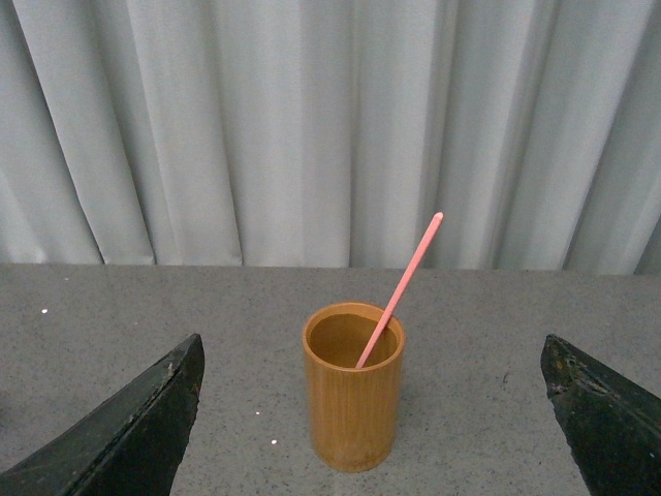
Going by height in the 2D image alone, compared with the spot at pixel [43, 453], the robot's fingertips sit higher.
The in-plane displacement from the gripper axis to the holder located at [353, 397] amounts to 0.009 m right and 0.182 m down.
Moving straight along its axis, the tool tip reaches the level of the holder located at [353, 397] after 0.140 m.
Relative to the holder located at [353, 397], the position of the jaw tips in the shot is higher.
